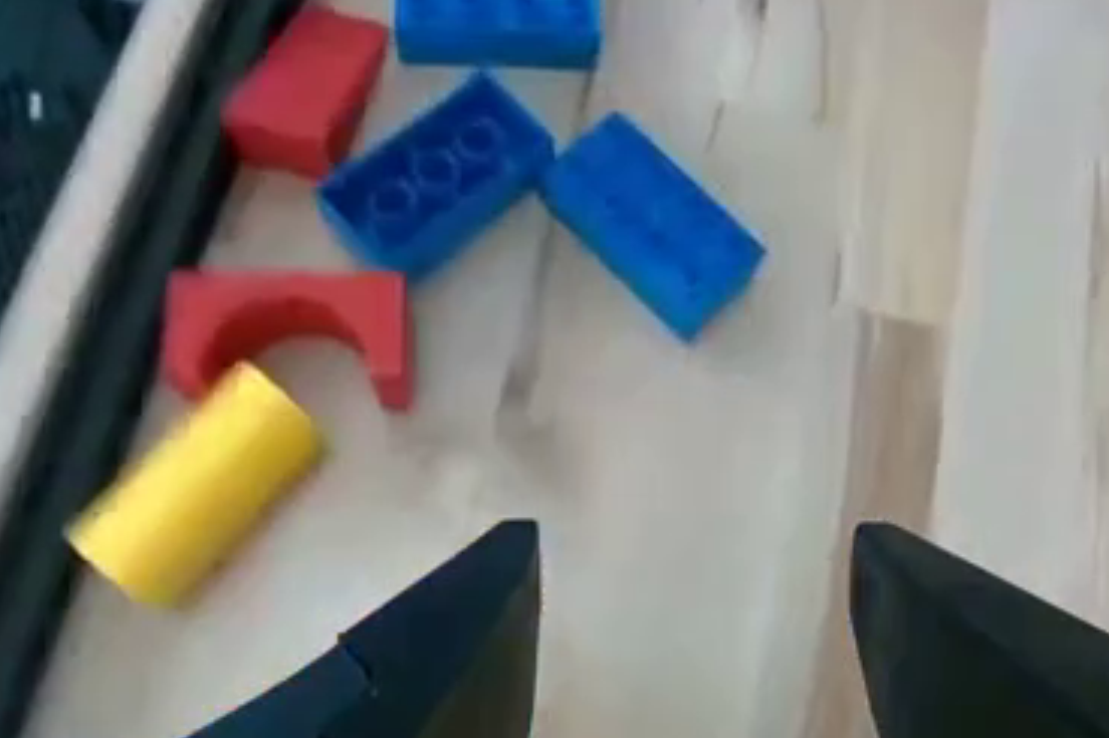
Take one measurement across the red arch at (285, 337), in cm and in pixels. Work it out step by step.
Real size ≈ 6.3 cm
Endpoints: (164, 334), (411, 342)
Size in pixels = √((411 − 164)² + (342 − 334)²) = 247 px
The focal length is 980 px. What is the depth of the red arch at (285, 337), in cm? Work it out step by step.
Depth = focal length × real size / size in pixels = 980 × 6.3 / 247 = 25.0 cm
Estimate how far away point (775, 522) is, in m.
0.28
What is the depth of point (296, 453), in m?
0.25
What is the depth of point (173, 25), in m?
0.29
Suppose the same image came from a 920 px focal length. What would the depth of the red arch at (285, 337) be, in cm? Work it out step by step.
Depth = focal length × real size / size in pixels = 920 × 6.3 / 247 = 23.5 cm
